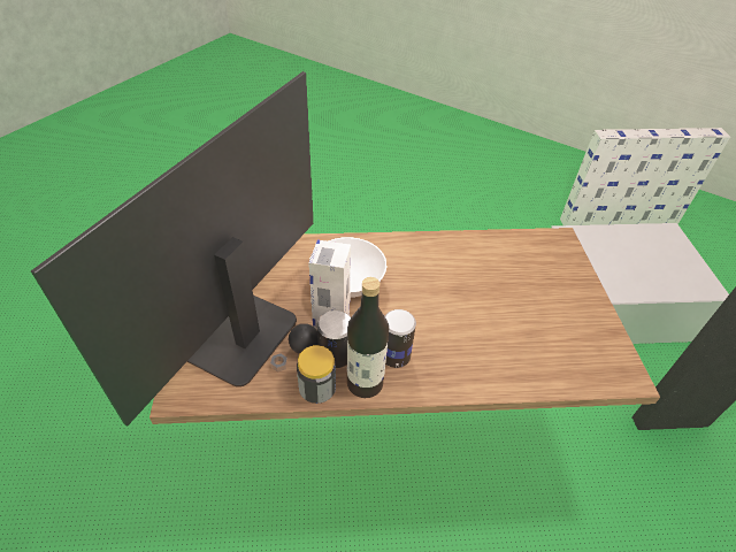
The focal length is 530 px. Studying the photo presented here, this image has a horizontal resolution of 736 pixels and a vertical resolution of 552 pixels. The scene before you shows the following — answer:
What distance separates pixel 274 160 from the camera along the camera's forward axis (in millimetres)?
1014

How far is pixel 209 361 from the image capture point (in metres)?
1.103

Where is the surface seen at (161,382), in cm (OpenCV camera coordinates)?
(-37.2, 19.2, 93.8)

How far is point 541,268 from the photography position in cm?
134.7

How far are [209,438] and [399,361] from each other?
95.8 cm

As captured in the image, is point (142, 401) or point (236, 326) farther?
point (236, 326)

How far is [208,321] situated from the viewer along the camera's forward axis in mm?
1008

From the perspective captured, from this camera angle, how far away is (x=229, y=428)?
5.849ft

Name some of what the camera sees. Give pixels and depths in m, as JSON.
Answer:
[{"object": "bottle", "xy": [367, 344], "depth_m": 0.937}, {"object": "box", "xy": [329, 278], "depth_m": 1.045}, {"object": "can", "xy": [334, 335], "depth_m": 1.039}]

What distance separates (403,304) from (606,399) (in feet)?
1.549

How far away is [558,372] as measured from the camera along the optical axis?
113.2 cm

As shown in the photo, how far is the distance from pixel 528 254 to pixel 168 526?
1.304 meters

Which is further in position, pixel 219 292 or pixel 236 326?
pixel 236 326

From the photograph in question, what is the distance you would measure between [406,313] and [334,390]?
21.3 cm

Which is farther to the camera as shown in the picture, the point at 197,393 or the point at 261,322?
the point at 261,322

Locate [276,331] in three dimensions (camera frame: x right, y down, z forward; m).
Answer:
(-0.203, 0.124, 1.164)

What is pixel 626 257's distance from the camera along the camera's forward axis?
81.81 inches

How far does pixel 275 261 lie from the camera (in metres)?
1.169
